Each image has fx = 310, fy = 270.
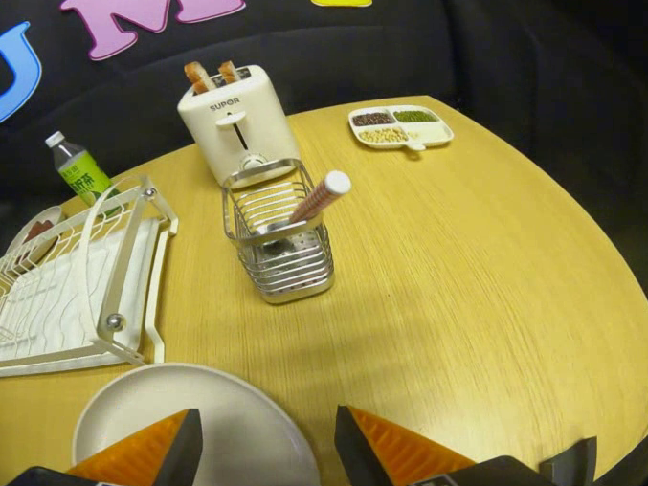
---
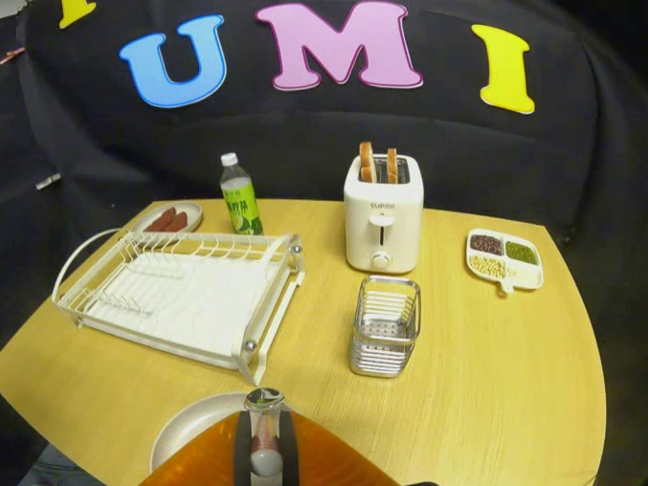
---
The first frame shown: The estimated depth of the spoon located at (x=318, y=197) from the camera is 6.4 in.
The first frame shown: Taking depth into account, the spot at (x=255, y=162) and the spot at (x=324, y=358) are 10.9 in apart.
